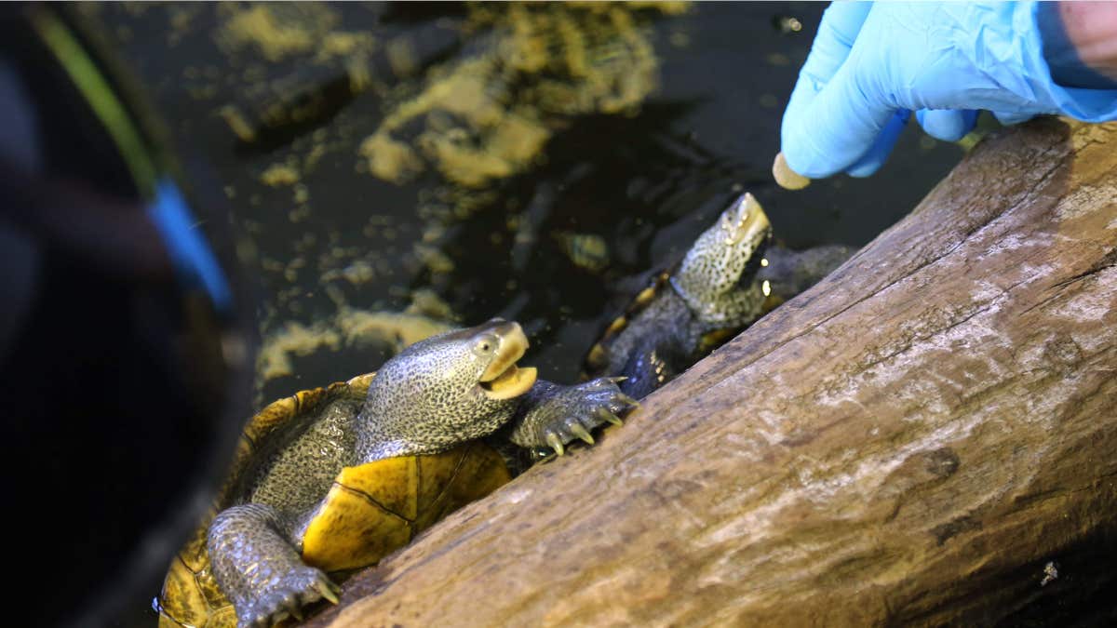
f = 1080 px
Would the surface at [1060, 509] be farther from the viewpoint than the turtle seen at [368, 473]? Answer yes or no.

no

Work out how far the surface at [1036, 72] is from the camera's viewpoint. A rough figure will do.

approximately 307 mm

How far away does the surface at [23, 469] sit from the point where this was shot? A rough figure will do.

approximately 147 mm

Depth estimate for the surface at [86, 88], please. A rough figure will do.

approximately 148 mm

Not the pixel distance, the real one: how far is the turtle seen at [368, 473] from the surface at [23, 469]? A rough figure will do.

approximately 225 mm

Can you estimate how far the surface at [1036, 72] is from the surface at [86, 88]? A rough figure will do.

approximately 259 mm

